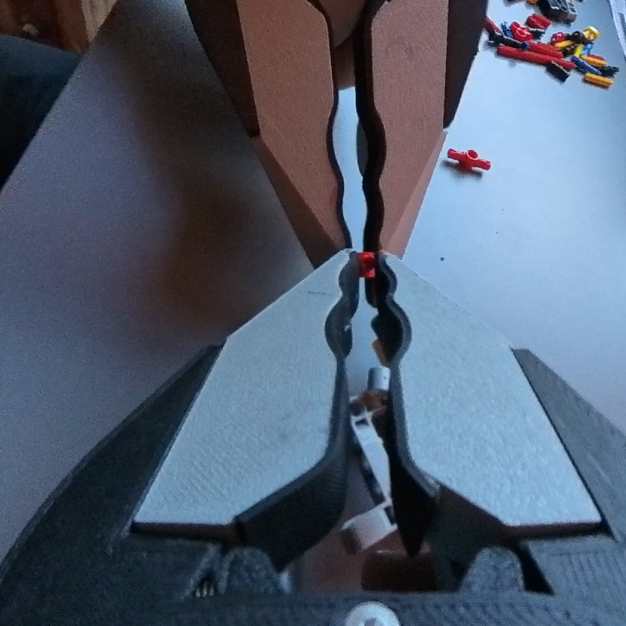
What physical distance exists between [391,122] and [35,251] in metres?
0.127

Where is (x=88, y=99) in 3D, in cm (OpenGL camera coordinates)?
(-9.0, 8.9, -21.0)

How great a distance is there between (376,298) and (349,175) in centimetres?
10.5

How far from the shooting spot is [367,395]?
169 millimetres

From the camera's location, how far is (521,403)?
7.9 cm

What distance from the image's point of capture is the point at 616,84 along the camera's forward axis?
1.068 ft

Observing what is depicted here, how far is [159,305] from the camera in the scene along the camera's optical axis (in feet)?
0.580

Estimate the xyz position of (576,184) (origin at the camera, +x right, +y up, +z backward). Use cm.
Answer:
(15.7, 7.6, -26.3)

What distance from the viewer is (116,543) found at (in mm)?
66

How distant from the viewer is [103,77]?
0.711ft

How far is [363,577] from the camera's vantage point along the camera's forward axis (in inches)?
5.92

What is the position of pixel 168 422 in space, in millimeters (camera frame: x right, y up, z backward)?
(-23, -18, -83)

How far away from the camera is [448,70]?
145mm

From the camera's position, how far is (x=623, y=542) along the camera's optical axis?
0.058 meters
